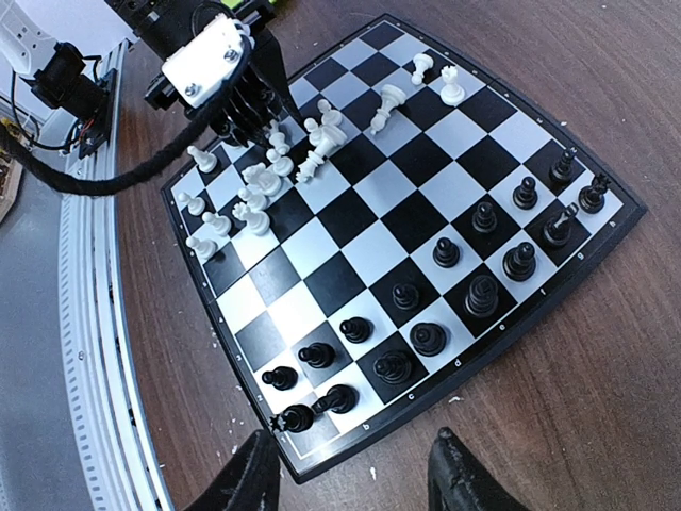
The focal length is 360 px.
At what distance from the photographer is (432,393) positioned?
0.611 feet

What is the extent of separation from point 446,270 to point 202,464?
0.230 m

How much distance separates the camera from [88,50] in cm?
54.1

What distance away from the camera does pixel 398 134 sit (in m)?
0.243

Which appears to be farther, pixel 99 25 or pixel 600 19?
pixel 99 25

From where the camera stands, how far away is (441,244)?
20.1cm

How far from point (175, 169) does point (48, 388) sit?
0.316 m

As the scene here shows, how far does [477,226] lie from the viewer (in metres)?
0.201

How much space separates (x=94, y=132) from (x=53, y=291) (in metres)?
0.240

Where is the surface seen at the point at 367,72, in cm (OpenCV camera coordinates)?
(1.8, -14.8, 27.2)

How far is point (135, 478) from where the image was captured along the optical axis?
0.246m

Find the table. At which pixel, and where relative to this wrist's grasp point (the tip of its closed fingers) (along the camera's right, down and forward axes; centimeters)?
(553, 405), offset (12.0, 3.4, 8.2)

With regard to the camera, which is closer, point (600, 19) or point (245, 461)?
point (245, 461)

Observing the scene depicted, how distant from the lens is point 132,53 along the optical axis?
1.667 ft

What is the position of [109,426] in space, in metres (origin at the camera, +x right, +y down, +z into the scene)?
(-0.230, 0.169, 0.271)

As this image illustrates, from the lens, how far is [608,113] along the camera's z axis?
21.1 centimetres

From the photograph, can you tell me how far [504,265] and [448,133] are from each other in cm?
10.0
